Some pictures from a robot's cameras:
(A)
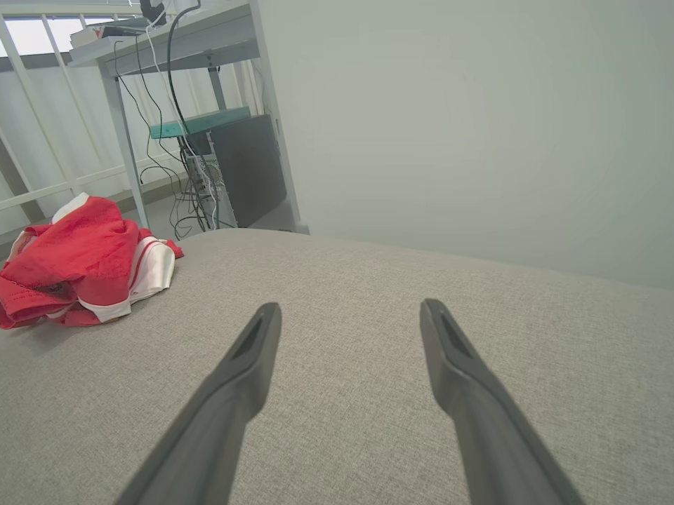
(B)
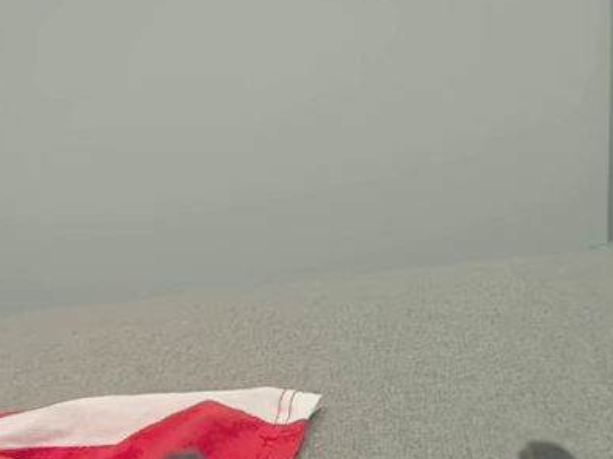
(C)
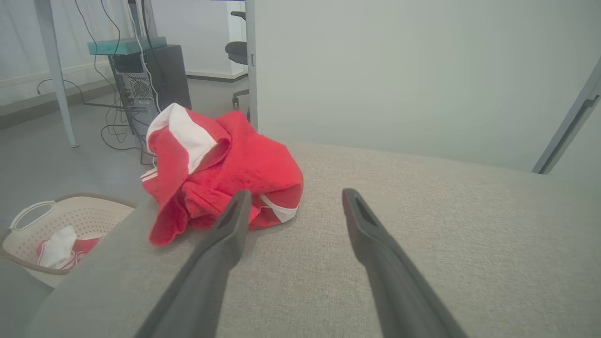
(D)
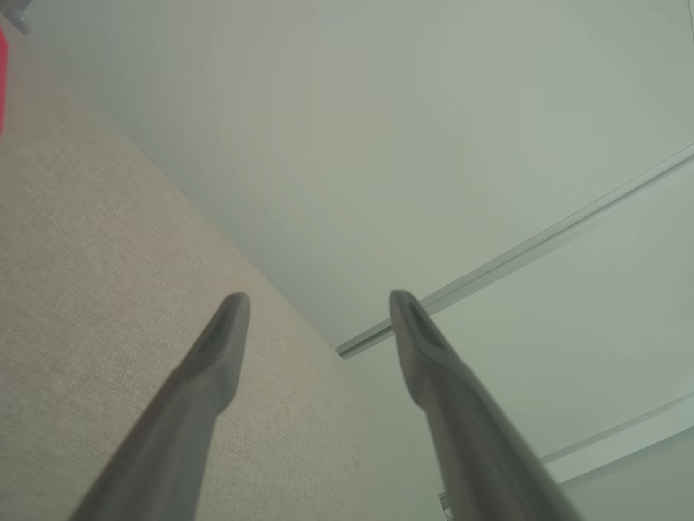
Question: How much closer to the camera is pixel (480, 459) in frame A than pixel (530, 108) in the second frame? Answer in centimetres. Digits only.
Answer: 69.0

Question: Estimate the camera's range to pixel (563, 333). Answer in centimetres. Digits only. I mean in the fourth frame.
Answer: 103.4

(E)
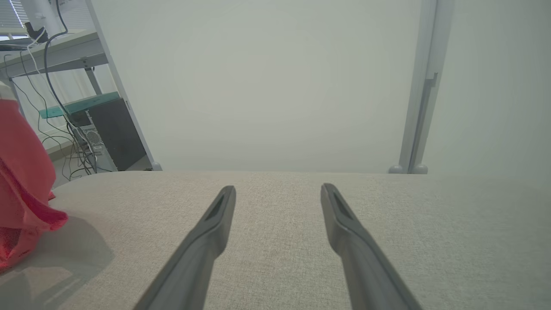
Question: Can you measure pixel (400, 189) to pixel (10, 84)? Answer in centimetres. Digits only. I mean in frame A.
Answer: 246.5

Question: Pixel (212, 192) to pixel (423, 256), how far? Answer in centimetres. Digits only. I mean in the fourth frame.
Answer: 51.3

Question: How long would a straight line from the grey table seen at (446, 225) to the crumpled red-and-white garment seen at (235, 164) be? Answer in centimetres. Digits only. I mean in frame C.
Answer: 27.5

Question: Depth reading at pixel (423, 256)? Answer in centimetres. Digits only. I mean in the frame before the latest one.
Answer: 89.3

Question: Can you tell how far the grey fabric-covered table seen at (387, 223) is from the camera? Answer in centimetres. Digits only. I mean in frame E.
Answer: 27.1

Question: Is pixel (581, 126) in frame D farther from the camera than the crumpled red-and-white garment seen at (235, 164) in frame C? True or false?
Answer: true

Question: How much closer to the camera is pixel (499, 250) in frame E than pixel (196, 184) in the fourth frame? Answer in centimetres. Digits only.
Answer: 51.4

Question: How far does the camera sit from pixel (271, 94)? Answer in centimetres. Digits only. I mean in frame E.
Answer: 66.3

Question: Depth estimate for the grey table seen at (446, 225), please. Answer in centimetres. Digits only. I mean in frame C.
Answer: 29.8

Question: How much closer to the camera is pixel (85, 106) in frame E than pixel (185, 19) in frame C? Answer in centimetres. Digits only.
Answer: 131.9

